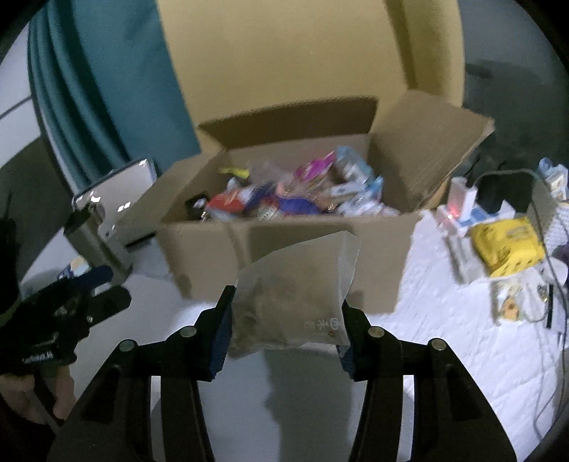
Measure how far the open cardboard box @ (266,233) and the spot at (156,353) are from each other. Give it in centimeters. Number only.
13.6

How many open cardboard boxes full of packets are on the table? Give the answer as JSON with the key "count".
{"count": 1}

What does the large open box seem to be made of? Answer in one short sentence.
It seems to be made of cardboard.

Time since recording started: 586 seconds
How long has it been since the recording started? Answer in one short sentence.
It has been 586 seconds since the recording started.

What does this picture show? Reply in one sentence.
A black gripper holds a crinkly translucent packet over a white table, in front of an open box full of colourful packets.

